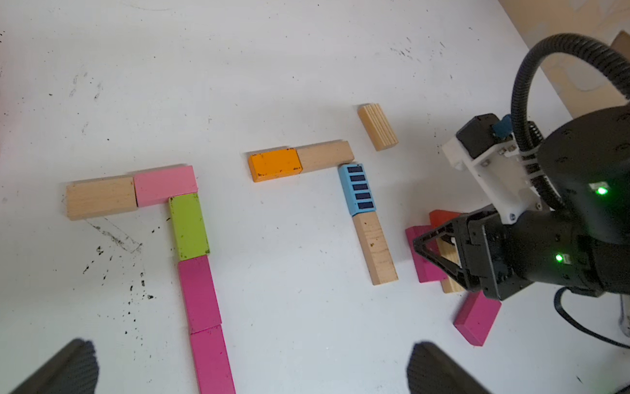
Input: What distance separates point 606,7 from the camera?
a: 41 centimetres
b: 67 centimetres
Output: b
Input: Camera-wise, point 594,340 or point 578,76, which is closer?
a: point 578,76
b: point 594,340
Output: b
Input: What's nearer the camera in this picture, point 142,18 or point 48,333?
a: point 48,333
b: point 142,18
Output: a
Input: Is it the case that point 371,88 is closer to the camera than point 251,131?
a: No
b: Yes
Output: a
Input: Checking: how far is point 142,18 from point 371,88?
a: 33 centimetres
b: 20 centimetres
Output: a
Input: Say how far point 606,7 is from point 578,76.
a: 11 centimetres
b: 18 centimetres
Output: a
